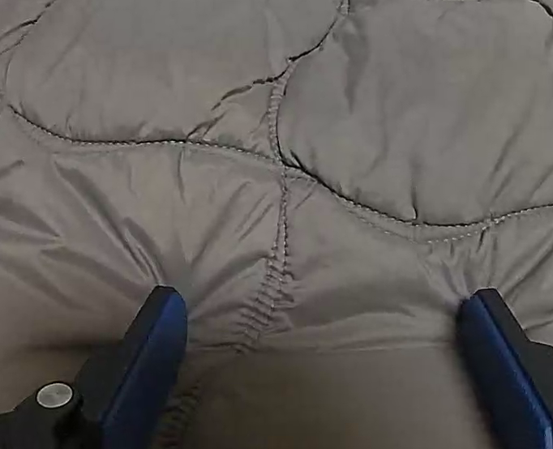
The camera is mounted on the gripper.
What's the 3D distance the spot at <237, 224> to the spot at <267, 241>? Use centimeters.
0.8 centimeters
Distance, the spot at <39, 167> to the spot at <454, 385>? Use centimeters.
11.5 centimeters
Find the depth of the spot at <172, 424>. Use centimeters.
10.2 centimeters
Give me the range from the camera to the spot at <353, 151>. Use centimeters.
12.7 centimeters
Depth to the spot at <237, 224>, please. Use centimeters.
12.1 centimeters
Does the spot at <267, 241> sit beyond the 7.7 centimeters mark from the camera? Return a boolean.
true
